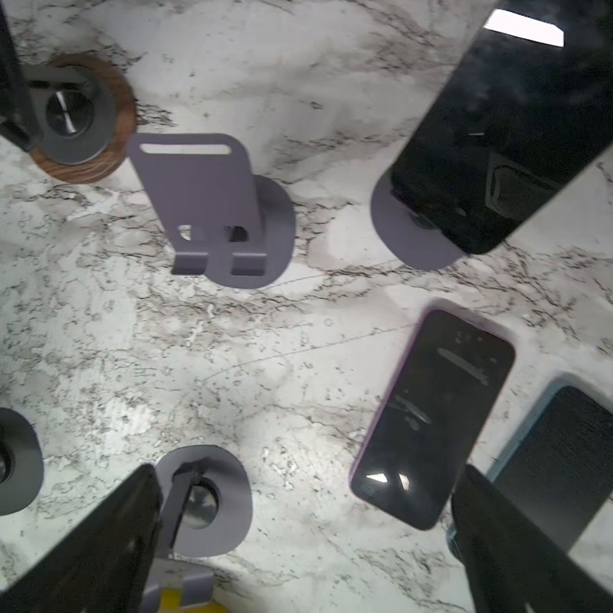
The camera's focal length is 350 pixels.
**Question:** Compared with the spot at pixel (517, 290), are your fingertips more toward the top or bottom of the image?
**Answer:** bottom

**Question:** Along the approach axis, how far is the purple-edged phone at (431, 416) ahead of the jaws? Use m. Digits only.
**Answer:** 0.132

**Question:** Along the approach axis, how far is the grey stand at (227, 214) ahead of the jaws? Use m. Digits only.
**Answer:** 0.129

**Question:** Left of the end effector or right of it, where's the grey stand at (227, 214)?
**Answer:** left

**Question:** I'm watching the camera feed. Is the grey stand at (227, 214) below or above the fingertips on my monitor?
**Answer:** above

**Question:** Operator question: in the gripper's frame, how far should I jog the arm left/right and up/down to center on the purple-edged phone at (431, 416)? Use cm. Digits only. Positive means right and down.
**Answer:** [8.6, 10.7]

